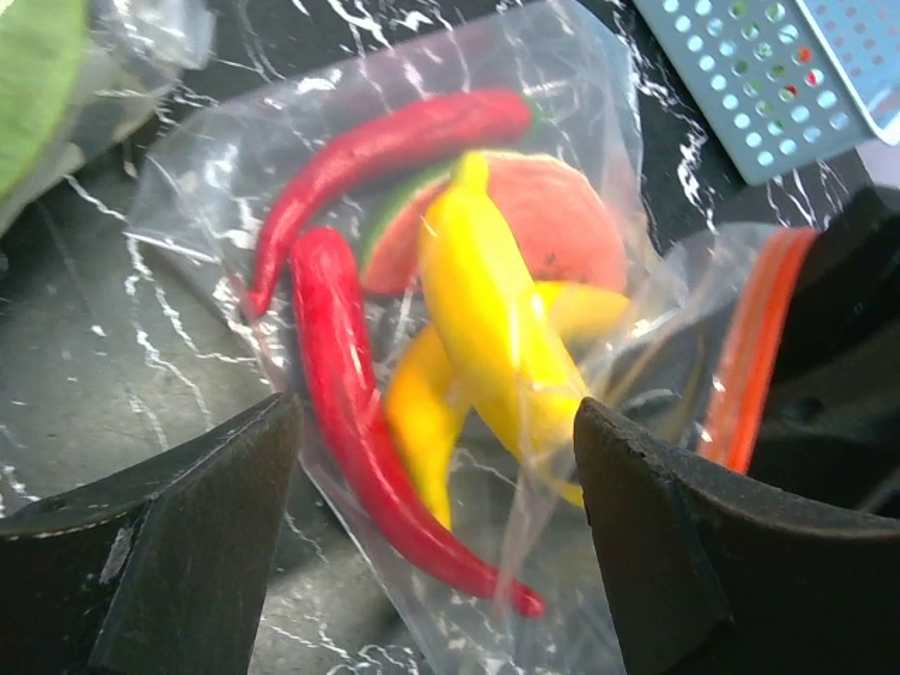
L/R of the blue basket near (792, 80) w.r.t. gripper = right
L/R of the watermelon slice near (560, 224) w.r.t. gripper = right
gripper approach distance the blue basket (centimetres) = 25
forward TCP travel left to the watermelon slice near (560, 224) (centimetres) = 12
